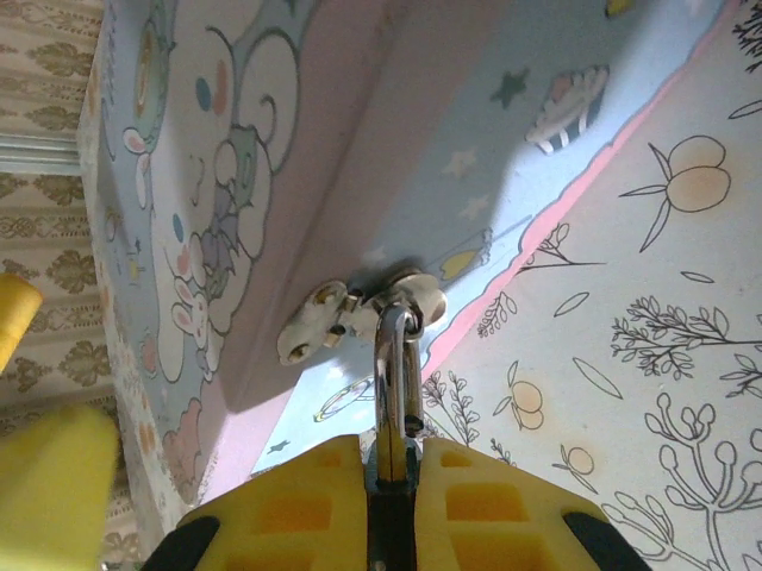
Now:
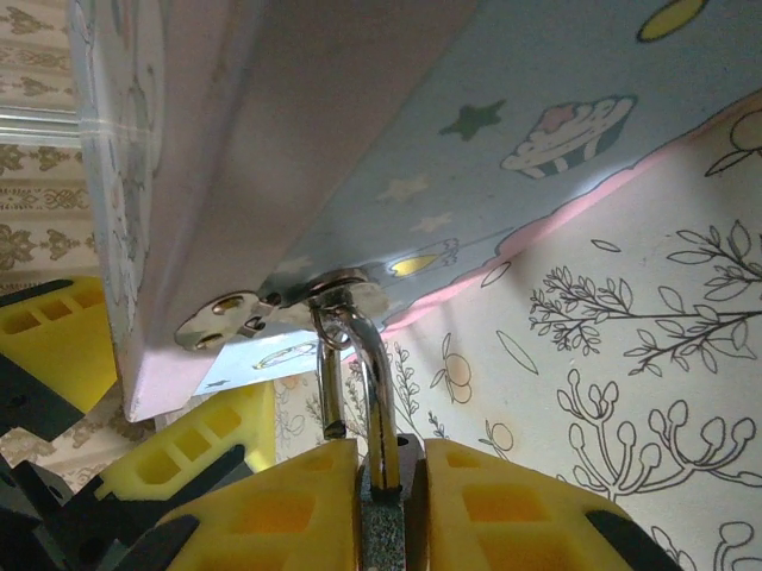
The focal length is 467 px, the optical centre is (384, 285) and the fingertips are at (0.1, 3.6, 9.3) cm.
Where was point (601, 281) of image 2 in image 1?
[693, 310]
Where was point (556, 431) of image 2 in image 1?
[644, 453]
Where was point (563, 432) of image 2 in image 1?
[653, 453]
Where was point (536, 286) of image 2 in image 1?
[619, 315]
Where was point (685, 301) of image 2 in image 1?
out of view
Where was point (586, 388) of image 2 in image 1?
[678, 411]
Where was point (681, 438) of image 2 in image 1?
out of view
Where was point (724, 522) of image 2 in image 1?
out of view
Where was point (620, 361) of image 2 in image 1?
[717, 384]
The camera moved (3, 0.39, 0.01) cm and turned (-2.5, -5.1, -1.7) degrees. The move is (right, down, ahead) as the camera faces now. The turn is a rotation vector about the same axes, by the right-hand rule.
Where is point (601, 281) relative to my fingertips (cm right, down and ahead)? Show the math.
Match in image 1: (693, 310)
Lens distortion: small
With the camera's turn undone = (693, 310) rotated by (2.5, 5.1, 1.7) degrees = (755, 301)
Shift in x = 755 - 601 = 154 px
Pixels from centre = 755 - 384 = 371 px
Depth = (focal length * move right - pixels from centre * move ahead) / shift = (467 * 3 - 371 * 0.01) / 154 = (1401 - 3.71) / 154 = 1397.29 / 154 = 9.1 cm
Right of the camera = (x - centre x) * depth / focal length = (601 - 384) * 9.1 / 467 = 4.2 cm
Down from the camera = (y - centre y) * depth / focal length = (281 - 285) * 9.1 / 467 = -0.1 cm
Offset = (right, down, depth) - fingertips = (4.2, -0.1, 9.1) - (0.1, 3.6, 9.3) = (4.1, -3.7, -0.2) cm
Between the fingers? no
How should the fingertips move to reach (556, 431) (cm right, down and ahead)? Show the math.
Match in image 1: (644, 453)
Lens distortion: small
With the camera's turn undone = (644, 453) rotated by (2.5, 5.1, 1.7) degrees = (692, 447)
Shift in x = 692 - 556 = 136 px
Pixels from centre = 692 - 384 = 308 px
Depth = (focal length * move right - pixels from centre * move ahead) / shift = (467 * 3 - 308 * 0.01) / 136 = (1401 - 3.08) / 136 = 1397.92 / 136 = 10.3 cm
Right of the camera = (x - centre x) * depth / focal length = (556 - 384) * 10.3 / 467 = 3.8 cm
Down from the camera = (y - centre y) * depth / focal length = (431 - 285) * 10.3 / 467 = 3.2 cm
Offset = (right, down, depth) - fingertips = (3.8, 3.2, 10.3) - (0.1, 3.6, 9.3) = (3.7, -0.4, 1.0) cm
Between the fingers? maybe
